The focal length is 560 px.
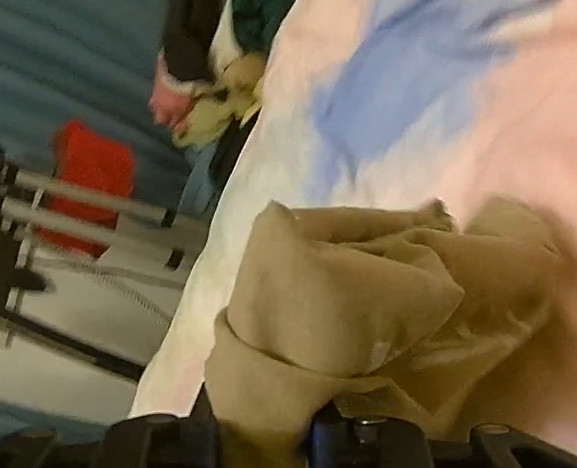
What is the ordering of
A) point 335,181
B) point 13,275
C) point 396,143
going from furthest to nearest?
1. point 13,275
2. point 335,181
3. point 396,143

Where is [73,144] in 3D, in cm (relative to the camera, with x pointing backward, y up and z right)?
(-120.0, 20.8, -48.4)

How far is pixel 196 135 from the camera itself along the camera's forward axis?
1363mm

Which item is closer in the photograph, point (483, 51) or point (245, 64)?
point (483, 51)

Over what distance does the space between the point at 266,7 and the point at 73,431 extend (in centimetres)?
164.2

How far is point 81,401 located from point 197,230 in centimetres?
102.0

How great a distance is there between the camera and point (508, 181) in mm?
296

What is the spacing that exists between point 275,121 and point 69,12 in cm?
111.7

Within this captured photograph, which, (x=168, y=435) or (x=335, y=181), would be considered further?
(x=335, y=181)

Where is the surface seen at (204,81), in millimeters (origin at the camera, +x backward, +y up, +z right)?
(-1223, 344, -186)

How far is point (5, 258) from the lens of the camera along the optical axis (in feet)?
5.46

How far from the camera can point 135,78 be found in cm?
152.1

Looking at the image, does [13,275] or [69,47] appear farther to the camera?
[13,275]

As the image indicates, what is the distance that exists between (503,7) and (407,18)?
115 mm

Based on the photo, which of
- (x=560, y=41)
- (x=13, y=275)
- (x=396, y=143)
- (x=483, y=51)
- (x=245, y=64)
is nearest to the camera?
(x=560, y=41)

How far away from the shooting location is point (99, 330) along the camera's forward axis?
6.037 feet

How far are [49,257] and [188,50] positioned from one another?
35.47 inches

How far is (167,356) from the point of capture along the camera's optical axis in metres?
0.69

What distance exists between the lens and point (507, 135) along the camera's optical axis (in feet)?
1.00

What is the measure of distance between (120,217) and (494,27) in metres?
1.19

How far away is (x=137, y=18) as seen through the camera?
4.821 feet

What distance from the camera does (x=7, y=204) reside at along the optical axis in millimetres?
1044

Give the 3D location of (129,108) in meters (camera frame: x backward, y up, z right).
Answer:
(-1.544, 0.365, -0.452)
